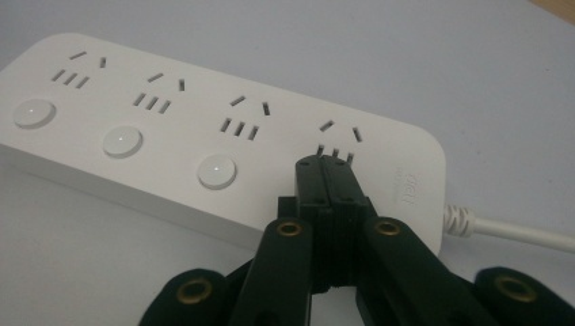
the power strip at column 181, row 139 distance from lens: 12.1 cm
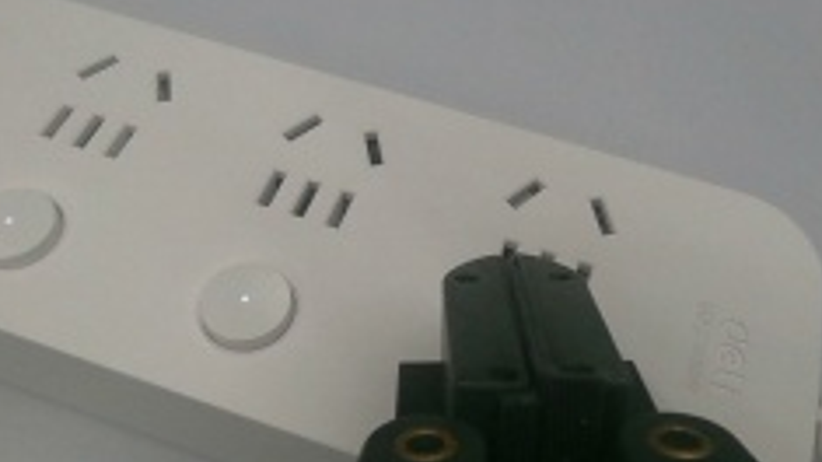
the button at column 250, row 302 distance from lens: 11.7 cm
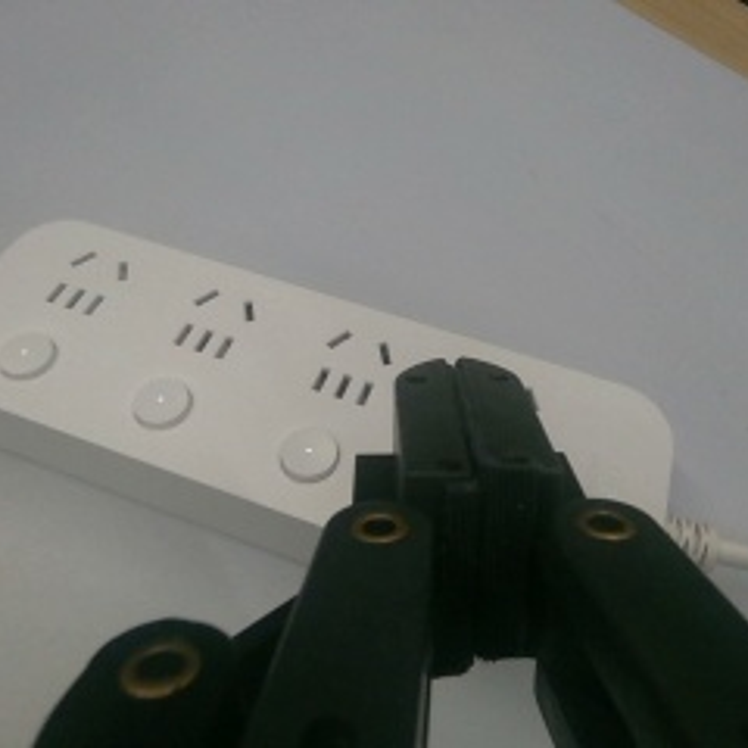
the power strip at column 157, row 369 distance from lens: 18.4 cm
